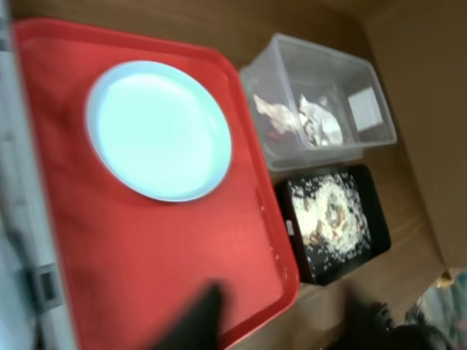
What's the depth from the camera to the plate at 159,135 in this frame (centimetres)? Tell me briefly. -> That's 39.9 centimeters.
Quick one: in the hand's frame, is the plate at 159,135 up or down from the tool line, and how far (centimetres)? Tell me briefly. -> It's 5.4 centimeters down.
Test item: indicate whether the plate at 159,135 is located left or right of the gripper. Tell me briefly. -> Left!
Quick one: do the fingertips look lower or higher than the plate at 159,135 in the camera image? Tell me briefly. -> The fingertips are lower in the camera image.
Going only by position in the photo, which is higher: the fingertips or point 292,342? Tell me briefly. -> In the photo, the fingertips appear higher than point 292,342.
